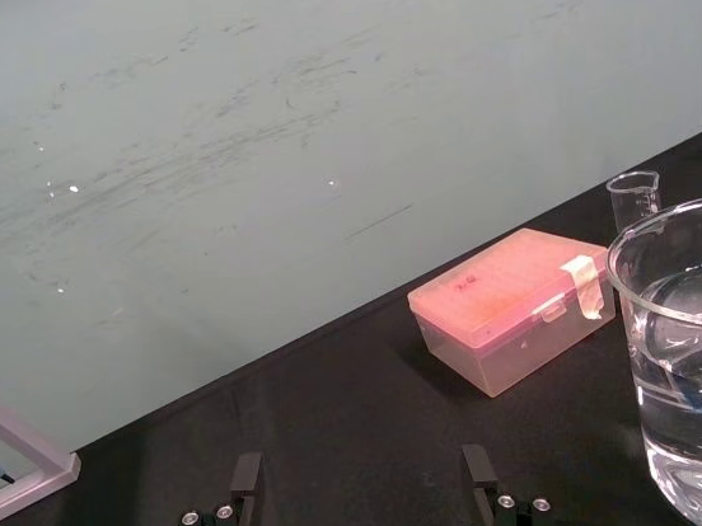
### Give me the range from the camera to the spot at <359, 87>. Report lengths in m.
0.657 meters

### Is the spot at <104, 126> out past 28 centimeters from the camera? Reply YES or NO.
YES

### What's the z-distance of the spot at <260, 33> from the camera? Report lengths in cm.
59.3 centimeters

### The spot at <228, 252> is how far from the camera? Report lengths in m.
0.669 meters

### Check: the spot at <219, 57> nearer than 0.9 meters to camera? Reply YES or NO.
YES

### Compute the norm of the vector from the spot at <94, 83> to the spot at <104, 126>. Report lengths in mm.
46 millimeters

